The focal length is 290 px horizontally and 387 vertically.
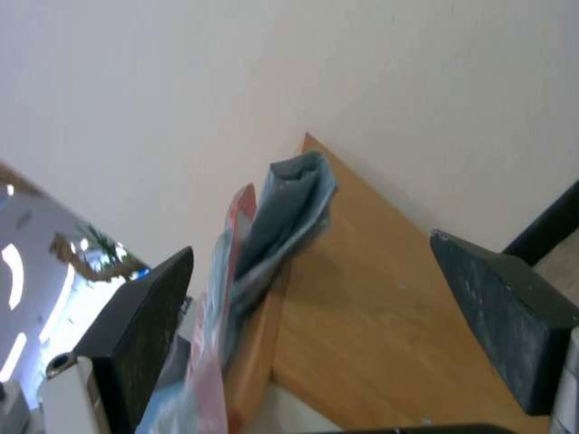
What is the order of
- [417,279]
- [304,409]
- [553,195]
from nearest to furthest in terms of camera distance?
1. [304,409]
2. [417,279]
3. [553,195]

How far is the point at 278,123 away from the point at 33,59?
429 millimetres

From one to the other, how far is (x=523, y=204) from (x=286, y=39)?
18.06 inches

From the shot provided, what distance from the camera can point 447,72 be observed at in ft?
1.427

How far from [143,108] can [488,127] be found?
572mm

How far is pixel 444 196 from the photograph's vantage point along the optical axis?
1.696ft

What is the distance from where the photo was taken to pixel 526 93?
17.19 inches

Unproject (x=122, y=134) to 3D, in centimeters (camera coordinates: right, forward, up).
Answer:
(-30.8, 53.6, 11.7)

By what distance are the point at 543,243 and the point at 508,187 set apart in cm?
10.8

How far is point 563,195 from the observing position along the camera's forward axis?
494 millimetres

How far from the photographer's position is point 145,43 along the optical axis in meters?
0.466

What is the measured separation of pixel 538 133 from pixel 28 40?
2.748 feet

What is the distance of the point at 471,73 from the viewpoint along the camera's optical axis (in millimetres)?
433

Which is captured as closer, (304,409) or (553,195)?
(304,409)

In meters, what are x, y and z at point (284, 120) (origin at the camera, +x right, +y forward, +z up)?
(-0.010, 0.490, 0.123)

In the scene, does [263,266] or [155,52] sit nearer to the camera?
[263,266]

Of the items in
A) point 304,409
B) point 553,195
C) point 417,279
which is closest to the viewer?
point 304,409

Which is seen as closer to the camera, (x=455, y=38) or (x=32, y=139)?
(x=455, y=38)

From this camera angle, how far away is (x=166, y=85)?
48.9 cm

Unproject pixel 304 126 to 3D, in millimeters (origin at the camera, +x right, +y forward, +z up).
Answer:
(24, 490, 116)

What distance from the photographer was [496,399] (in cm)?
32.2

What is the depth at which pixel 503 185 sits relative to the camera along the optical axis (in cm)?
50.0

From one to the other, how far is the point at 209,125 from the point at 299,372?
392 millimetres
